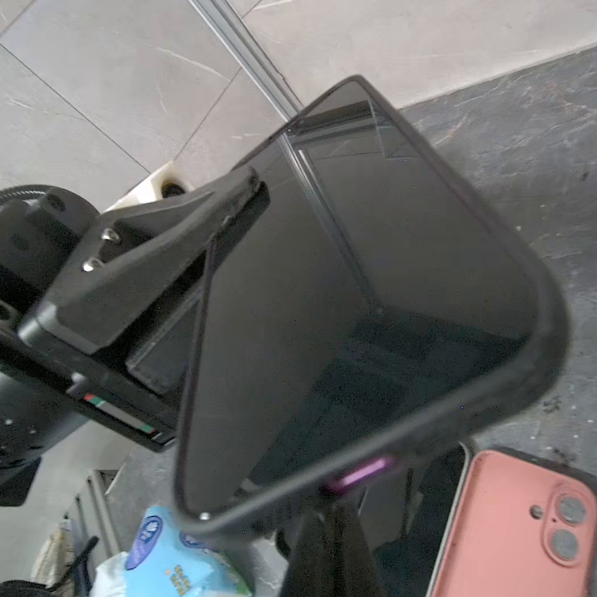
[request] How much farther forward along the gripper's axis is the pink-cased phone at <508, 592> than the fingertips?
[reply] approx. 6.6 centimeters
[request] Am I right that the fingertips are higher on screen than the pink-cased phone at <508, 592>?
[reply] yes
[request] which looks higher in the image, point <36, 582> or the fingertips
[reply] the fingertips
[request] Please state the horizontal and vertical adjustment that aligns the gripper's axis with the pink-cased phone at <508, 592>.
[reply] 10.0 centimeters right and 15.2 centimeters down
